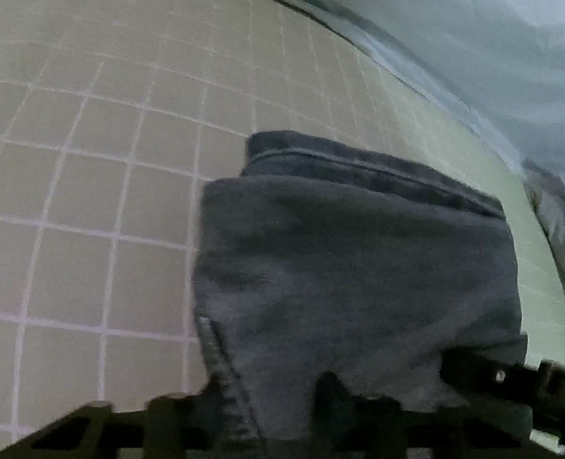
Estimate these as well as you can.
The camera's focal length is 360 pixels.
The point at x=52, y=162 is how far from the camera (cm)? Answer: 16.7 cm
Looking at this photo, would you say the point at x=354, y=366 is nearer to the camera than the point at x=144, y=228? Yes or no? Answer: yes
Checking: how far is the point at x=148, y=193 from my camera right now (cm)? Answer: 19.0 cm
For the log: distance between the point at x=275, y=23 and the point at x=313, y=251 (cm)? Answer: 32.7 cm
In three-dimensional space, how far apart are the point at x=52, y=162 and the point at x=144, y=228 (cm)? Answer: 6.6 cm
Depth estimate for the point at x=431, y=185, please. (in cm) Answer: 17.6 cm
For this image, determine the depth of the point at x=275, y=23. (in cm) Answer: 36.5 cm
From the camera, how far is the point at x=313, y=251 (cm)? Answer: 14.8 cm
